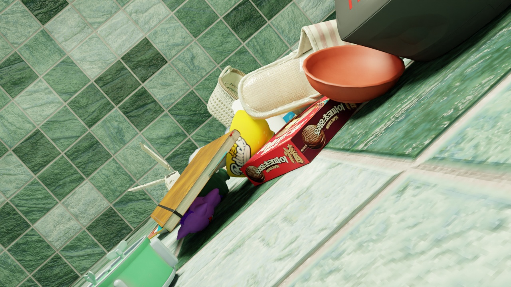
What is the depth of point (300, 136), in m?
0.51
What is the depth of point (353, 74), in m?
0.44
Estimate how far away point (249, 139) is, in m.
0.60
